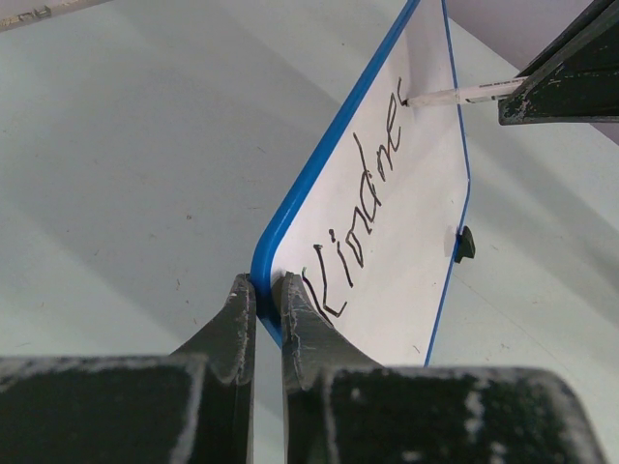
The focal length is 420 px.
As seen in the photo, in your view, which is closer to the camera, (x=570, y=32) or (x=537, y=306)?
(x=570, y=32)

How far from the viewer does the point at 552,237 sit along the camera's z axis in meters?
0.483

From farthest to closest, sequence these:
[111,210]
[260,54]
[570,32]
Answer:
1. [260,54]
2. [111,210]
3. [570,32]

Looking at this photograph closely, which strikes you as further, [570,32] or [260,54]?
[260,54]

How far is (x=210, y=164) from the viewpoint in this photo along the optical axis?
368 mm

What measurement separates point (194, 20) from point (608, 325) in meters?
0.548

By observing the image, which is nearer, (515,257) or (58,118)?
(58,118)

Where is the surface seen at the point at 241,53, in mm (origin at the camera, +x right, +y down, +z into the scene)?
(-78, -201, 462)

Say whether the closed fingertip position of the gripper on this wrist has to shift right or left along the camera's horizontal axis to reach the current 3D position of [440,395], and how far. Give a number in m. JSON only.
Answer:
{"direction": "right", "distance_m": 0.024}

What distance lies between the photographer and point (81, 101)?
13.91 inches

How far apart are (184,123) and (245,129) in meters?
0.059

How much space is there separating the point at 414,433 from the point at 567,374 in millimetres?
436

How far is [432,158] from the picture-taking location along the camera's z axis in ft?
1.013

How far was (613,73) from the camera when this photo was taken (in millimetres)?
215

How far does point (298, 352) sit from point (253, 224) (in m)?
0.277

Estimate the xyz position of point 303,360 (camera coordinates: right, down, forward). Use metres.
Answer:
(-0.001, 0.023, 0.076)

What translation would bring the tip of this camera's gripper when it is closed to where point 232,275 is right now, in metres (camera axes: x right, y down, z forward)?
(-0.047, 0.015, 0.172)

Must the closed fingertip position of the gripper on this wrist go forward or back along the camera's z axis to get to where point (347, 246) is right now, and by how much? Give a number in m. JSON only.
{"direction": "forward", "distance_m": 0.041}

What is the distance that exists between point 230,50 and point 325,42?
5.33 inches

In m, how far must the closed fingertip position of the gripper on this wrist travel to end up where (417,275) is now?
0.162

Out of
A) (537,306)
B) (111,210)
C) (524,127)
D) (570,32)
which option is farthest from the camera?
(524,127)

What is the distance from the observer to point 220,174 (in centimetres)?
36.6

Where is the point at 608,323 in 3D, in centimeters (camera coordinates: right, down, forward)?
(30.3, 9.3, 44.4)

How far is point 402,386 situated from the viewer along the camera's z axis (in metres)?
0.034

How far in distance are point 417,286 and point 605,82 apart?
153mm

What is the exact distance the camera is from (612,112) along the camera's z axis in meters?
0.220

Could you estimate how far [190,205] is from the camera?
34.0 centimetres
